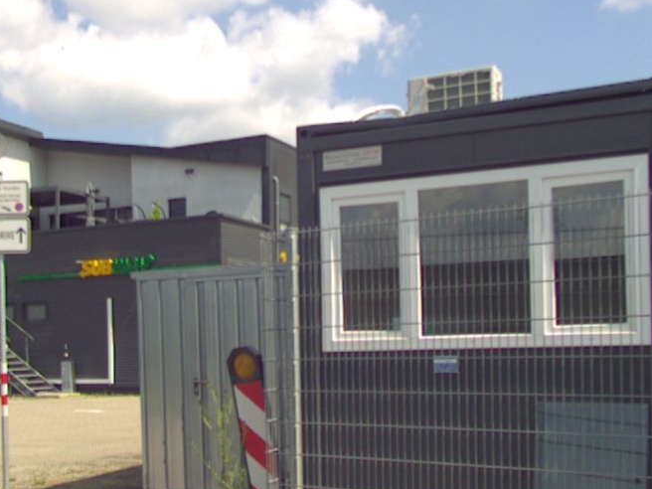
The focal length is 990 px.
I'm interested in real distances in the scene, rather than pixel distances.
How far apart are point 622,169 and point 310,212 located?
207 cm

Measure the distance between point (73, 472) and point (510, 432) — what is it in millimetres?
8008

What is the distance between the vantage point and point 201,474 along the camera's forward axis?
9.11 meters

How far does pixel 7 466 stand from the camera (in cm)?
1300

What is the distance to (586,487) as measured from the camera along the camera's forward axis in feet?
18.6

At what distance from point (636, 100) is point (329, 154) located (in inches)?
72.9

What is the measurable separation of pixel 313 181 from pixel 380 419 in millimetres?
1592

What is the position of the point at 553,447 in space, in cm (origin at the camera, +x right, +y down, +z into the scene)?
(129, 115, 590)

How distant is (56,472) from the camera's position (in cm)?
1222

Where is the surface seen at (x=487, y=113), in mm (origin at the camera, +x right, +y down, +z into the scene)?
(969, -773, 6462)

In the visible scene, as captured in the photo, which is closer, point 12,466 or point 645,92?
point 645,92

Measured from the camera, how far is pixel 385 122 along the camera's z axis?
259 inches

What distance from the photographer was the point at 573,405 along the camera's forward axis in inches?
227

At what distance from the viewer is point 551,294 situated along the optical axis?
613 centimetres

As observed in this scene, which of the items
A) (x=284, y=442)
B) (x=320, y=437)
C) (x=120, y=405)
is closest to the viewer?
(x=284, y=442)

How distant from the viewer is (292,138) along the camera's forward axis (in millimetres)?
6831

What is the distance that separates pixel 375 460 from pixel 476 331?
3.31ft

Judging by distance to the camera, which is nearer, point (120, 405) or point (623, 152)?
point (623, 152)

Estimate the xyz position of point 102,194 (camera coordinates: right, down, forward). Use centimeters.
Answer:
(-754, -166, 3306)

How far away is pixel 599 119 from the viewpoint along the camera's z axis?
6155 mm

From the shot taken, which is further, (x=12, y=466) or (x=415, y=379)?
(x=12, y=466)

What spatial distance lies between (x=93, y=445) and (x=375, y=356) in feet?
34.9

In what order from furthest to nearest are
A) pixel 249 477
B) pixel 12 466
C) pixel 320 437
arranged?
pixel 12 466 → pixel 249 477 → pixel 320 437
